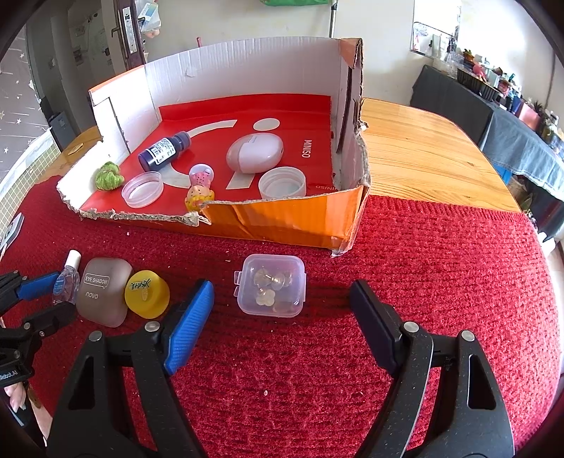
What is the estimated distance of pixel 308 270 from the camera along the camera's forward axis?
0.133m

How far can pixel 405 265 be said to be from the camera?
13.1 cm

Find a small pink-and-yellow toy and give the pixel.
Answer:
[199,189]

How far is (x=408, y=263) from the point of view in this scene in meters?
0.131

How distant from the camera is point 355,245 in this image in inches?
5.57

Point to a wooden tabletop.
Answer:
(416,148)

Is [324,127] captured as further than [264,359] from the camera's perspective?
Yes

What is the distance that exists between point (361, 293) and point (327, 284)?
2.8 cm

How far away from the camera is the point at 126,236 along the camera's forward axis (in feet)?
0.510

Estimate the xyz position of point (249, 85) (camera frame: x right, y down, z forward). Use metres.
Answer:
(-0.043, -0.196, 0.239)

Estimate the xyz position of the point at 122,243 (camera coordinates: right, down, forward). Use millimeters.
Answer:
(-138, 10, 151)

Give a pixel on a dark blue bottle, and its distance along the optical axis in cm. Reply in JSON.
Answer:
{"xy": [164, 150], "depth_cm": 18.9}

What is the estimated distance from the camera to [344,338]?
0.353ft

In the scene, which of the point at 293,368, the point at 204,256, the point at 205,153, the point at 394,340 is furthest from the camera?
the point at 205,153

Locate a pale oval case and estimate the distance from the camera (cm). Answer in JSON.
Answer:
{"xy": [255, 153], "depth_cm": 16.7}

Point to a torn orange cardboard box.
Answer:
(282,218)

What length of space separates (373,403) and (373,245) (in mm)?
104

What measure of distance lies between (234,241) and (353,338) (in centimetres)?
9.9

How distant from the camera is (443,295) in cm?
11.5

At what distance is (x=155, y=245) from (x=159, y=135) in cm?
20.0

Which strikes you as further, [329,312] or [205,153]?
[205,153]

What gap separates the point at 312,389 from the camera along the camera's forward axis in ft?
0.300
